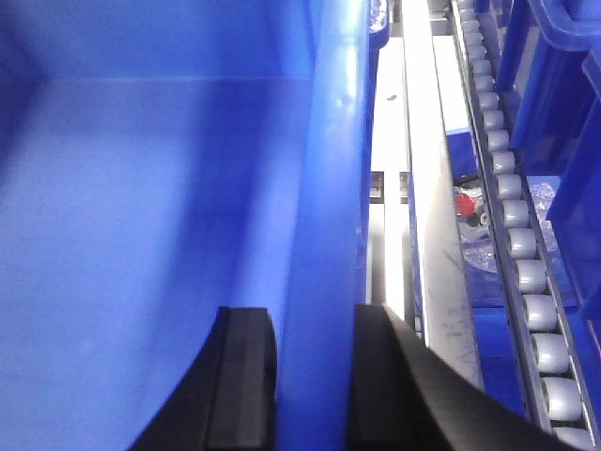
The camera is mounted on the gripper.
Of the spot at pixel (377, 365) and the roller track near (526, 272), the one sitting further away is the roller track near (526, 272).
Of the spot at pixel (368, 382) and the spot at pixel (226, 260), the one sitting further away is the spot at pixel (226, 260).
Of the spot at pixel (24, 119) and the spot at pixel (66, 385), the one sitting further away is the spot at pixel (24, 119).
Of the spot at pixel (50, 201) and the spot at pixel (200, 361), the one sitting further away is the spot at pixel (50, 201).
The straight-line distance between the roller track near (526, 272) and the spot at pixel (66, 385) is 366 mm.
